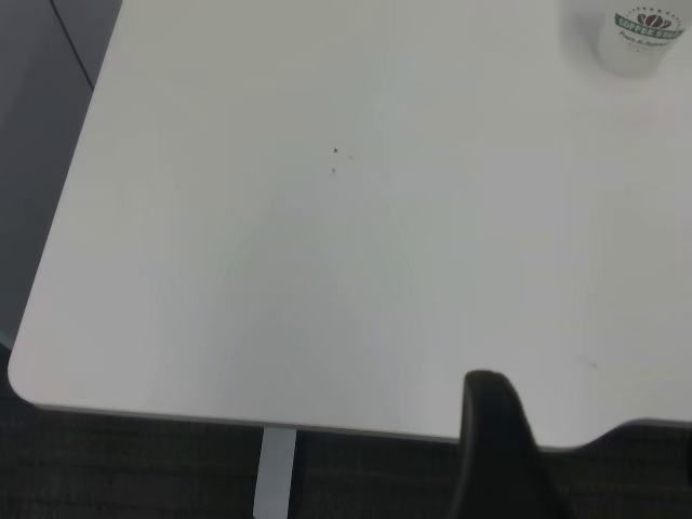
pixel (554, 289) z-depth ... 0.510 metres
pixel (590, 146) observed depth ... 0.566 metres
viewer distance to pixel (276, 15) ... 0.628 metres
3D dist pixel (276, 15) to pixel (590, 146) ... 0.312 metres
